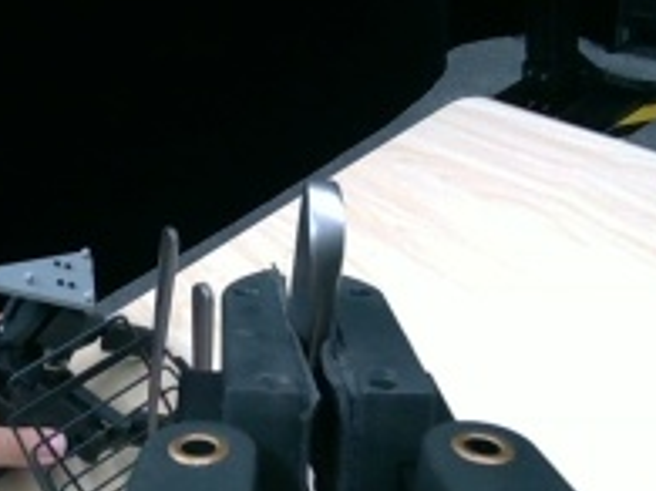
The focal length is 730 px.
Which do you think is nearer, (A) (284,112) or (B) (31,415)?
(B) (31,415)

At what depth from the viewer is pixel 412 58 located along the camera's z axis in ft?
5.140

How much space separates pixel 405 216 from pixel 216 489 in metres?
0.540

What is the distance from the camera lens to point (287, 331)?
9.5 centimetres

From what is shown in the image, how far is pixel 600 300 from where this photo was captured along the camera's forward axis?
48.8 cm

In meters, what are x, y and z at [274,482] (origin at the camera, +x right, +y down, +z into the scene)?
(-0.006, 0.026, 0.080)

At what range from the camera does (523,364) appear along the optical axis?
0.459 meters

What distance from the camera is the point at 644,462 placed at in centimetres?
39.5

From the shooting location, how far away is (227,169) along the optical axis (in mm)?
1351

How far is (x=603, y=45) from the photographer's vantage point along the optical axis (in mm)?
1964

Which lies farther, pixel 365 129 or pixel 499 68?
pixel 499 68

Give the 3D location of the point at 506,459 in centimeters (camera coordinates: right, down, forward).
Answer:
(1.7, 2.1, 7.3)

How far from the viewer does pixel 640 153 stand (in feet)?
1.969

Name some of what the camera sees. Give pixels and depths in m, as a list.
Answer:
- caddy (99, 418): 0.421 m

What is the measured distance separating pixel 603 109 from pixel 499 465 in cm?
186.9

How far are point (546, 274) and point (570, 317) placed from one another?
0.142 feet

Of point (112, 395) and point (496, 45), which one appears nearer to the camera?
point (112, 395)

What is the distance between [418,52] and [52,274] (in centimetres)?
128.1
